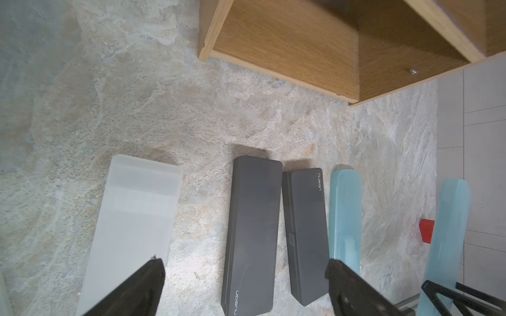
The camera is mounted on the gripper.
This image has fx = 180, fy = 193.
| gap fingertips the matte black slim case at pixel (252,227) (metres) | 0.14 |
| the frosted whitish case at pixel (134,213) depth (metres) | 0.17 |
